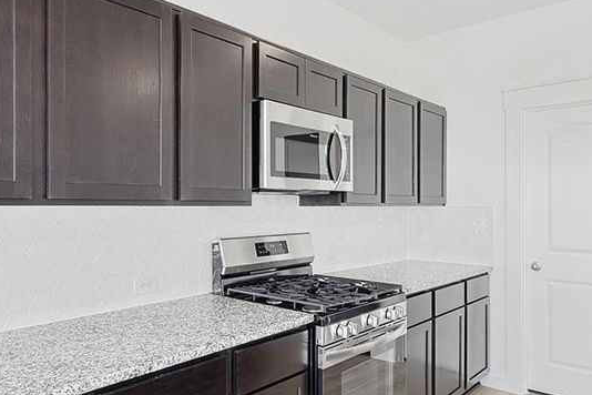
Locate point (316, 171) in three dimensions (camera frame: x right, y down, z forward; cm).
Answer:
(10, -14, 277)

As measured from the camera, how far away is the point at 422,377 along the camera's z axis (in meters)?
3.14

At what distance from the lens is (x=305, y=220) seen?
3311mm

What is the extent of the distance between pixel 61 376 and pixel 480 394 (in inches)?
139

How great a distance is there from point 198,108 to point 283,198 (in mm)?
1124

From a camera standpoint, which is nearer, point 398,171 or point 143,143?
point 143,143

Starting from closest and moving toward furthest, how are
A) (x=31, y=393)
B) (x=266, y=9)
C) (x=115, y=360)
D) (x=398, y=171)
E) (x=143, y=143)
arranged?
1. (x=31, y=393)
2. (x=115, y=360)
3. (x=143, y=143)
4. (x=266, y=9)
5. (x=398, y=171)

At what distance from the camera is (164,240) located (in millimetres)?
2343

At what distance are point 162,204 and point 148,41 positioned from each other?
0.62m

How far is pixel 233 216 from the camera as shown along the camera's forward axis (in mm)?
2737

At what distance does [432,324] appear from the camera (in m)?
3.23

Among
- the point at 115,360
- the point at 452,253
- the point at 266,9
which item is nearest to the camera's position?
the point at 115,360

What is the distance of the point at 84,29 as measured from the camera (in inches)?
65.2

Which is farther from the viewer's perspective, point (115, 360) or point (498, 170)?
point (498, 170)

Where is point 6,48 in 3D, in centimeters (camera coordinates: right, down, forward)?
(-87, -45, 143)

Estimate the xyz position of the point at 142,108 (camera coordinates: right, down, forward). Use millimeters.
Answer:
(-576, -333, 1853)

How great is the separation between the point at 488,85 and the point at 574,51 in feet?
1.90

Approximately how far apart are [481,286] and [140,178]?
2.97m

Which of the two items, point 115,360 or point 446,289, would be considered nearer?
point 115,360

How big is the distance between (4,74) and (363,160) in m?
2.23

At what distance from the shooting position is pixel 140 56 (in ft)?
6.07

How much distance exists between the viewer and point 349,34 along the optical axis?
3.76m

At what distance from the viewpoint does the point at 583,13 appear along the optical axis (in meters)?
3.85
